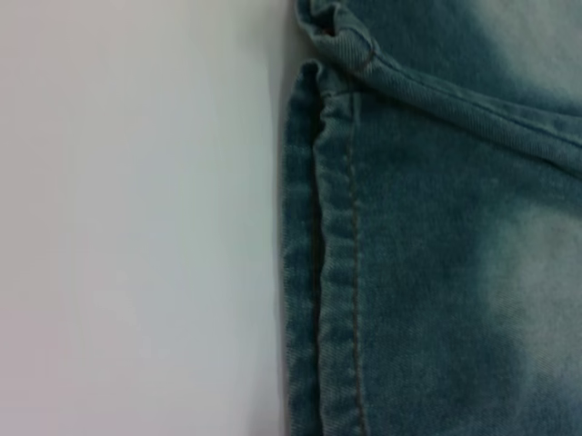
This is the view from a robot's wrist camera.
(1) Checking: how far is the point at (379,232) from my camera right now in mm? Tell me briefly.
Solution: 214 mm from the camera.
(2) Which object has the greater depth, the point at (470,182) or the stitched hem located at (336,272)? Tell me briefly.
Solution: That would be the point at (470,182).
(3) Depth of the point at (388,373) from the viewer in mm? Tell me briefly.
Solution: Roughly 204 mm.
